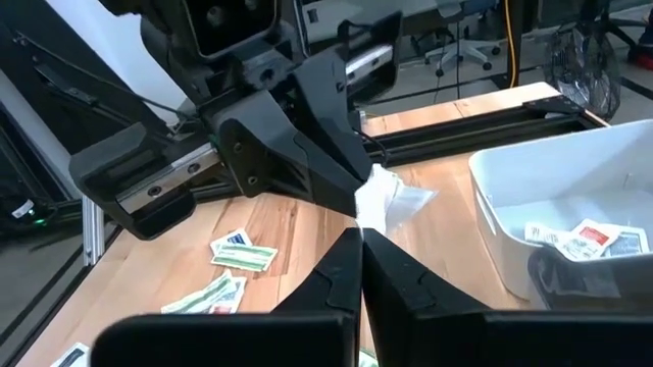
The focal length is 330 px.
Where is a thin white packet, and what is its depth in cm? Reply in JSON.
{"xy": [389, 200], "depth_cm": 14.1}
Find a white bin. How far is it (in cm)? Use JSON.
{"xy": [554, 181], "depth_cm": 35.7}
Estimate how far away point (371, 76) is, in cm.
21.6
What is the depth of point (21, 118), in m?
2.127
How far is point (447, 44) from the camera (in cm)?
329.8
